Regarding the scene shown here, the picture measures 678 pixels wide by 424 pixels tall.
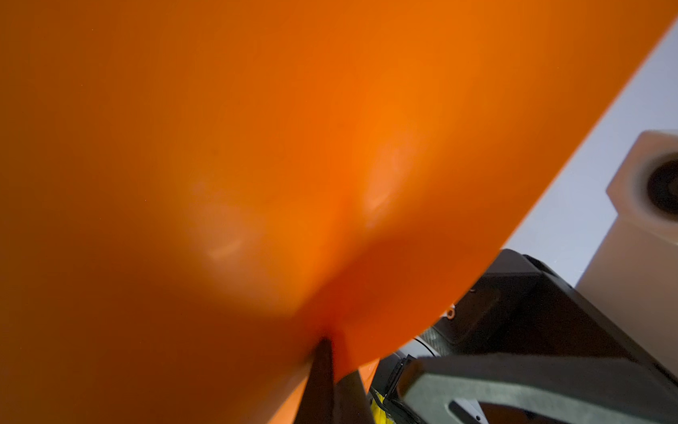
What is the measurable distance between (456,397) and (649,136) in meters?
0.10

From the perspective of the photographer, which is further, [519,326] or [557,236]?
[557,236]

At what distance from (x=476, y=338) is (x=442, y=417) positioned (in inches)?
2.70

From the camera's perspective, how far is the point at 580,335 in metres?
0.12

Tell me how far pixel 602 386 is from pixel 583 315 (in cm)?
3.8

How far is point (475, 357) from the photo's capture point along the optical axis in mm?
89

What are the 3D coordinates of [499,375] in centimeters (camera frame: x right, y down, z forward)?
(5.0, 4.7, 8.6)

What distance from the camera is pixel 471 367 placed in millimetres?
87

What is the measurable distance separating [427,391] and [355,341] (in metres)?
0.03

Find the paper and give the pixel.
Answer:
[249, 130]

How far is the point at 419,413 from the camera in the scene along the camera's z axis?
93 millimetres

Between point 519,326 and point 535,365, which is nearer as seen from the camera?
point 535,365

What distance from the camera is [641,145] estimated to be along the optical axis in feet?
0.30

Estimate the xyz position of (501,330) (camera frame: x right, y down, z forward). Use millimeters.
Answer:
(89, 61, 152)

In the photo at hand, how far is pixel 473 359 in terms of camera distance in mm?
88

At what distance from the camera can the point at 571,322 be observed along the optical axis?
0.397 feet

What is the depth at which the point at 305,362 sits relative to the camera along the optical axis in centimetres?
10.2
